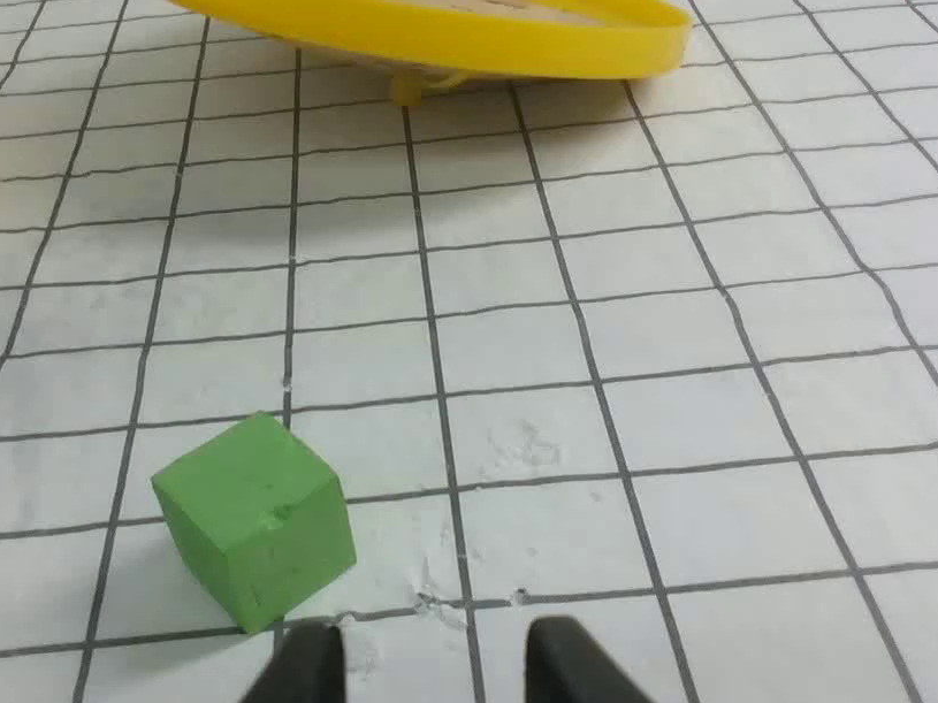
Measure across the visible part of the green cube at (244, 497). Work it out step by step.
Real span ≈ 4.7 cm
Endpoints: (204, 443), (315, 593)
Span in the image = sqrt((315 - 204)^2 + (593 - 443)^2) = 187 px
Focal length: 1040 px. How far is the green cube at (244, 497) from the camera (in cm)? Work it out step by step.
Distance = focal length * real span / span in the image = 1040 * 4.7 / 187 = 26.1 cm
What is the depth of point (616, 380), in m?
0.316
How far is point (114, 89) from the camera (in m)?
0.489
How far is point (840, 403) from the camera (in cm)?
30.1
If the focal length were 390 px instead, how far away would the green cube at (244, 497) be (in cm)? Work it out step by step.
Distance = focal length * real span / span in the image = 390 * 4.7 / 187 = 9.8 cm
